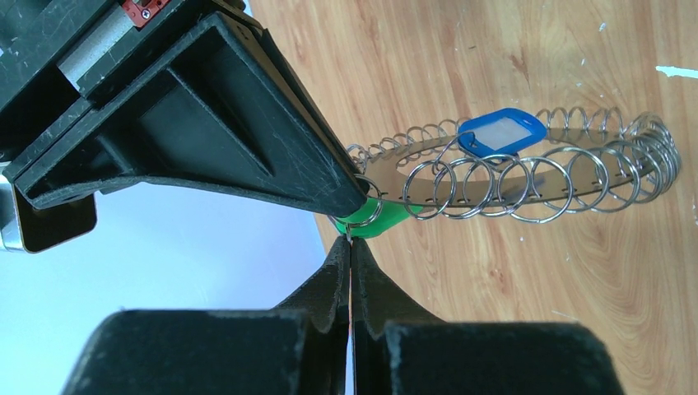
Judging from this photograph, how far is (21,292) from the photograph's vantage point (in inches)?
20.68

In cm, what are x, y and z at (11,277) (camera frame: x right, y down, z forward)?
(-50.8, 11.3, 51.9)

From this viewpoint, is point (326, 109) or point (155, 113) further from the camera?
point (326, 109)

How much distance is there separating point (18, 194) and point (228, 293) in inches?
21.47

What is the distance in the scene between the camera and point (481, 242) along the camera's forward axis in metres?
0.351

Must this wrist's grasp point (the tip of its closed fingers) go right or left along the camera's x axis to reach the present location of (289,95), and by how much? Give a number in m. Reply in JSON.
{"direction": "left", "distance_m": 0.021}

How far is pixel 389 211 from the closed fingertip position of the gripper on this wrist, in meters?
0.021

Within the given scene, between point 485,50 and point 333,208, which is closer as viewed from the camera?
point 333,208

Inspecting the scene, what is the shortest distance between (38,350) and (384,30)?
0.674m

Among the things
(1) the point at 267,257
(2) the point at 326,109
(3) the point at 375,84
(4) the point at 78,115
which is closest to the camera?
(4) the point at 78,115

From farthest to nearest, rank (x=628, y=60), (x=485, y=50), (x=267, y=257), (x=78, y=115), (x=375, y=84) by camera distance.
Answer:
(x=267, y=257) → (x=375, y=84) → (x=485, y=50) → (x=628, y=60) → (x=78, y=115)

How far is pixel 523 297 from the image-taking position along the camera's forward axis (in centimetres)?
32.8

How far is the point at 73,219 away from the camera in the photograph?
0.179 m

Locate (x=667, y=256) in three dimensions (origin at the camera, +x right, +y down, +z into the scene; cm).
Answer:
(19.6, 3.5, 22.0)

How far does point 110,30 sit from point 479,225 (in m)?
0.319

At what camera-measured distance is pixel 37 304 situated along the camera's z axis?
53.4 centimetres

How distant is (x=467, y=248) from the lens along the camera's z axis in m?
0.371

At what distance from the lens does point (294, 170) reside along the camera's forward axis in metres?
0.130

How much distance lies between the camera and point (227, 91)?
12.2cm

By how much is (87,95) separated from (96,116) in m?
0.010

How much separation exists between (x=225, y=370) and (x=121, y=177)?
0.120 m

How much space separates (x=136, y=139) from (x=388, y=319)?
114 mm

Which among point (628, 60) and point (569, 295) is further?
point (569, 295)

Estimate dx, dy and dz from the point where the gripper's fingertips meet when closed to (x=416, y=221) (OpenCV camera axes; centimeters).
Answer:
(7.6, 0.8, 28.3)

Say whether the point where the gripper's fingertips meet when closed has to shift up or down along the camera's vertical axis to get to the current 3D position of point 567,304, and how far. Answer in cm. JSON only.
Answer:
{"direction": "down", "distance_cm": 6.8}

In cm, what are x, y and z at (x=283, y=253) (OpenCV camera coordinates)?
(-14.4, 10.6, 71.4)

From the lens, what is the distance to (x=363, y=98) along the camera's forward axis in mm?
444
